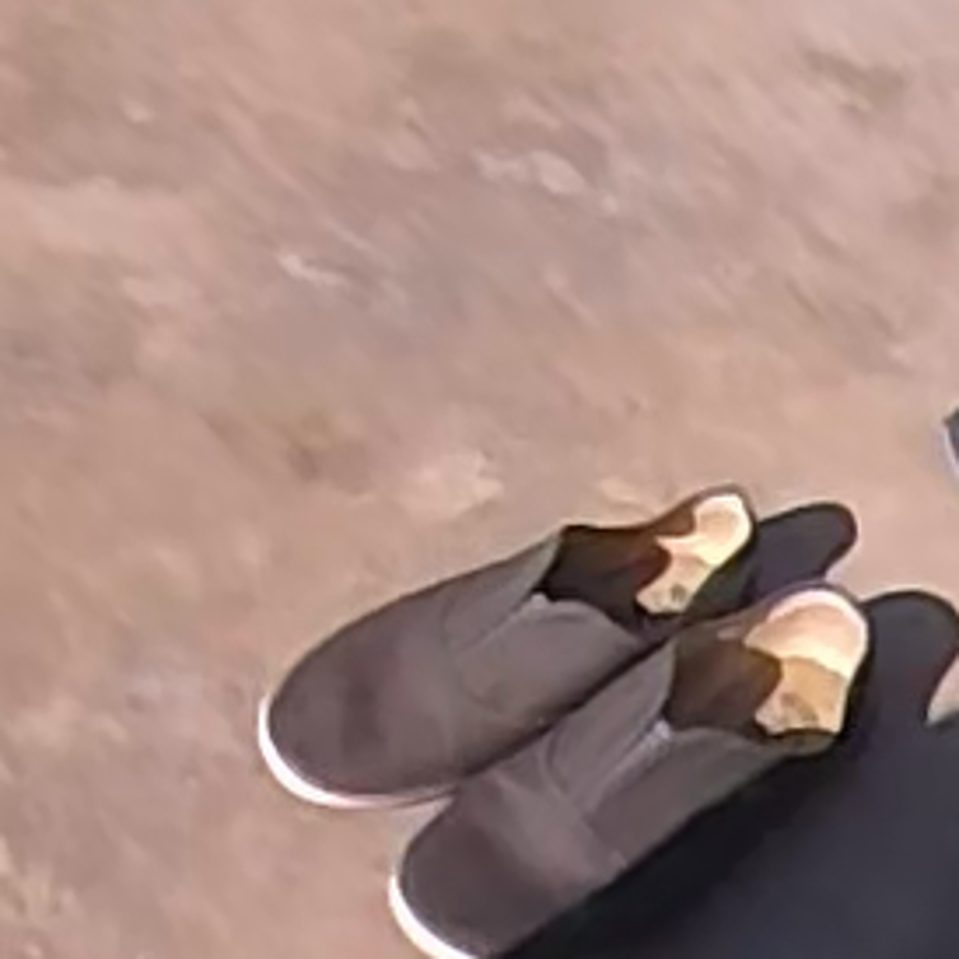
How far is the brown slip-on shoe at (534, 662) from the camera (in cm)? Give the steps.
Edges: (268, 772), (757, 527)
Physical span across the view ≈ 27.8 cm
Apparent span = √((757 - 268)² + (772 - 527)²) = 547 px
Focal length ≈ 2070 px
Distance from the camera = focal length · physical span / apparent span = 2070 · 27.8 / 547 = 105.2 cm
